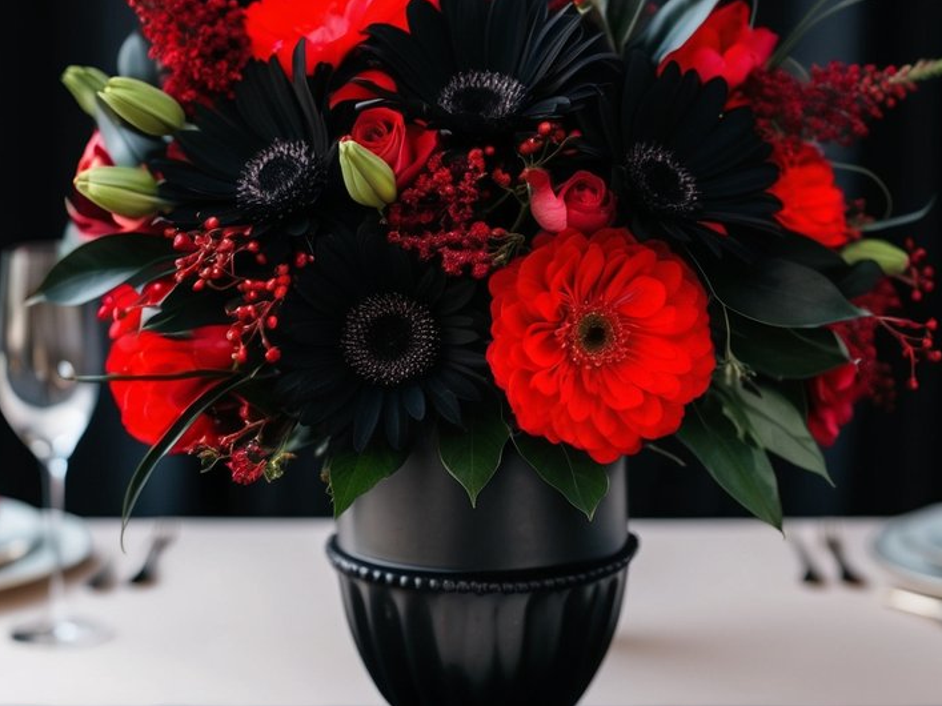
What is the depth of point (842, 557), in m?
1.34
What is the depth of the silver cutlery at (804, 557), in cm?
134.4
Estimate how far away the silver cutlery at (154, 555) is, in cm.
137.1
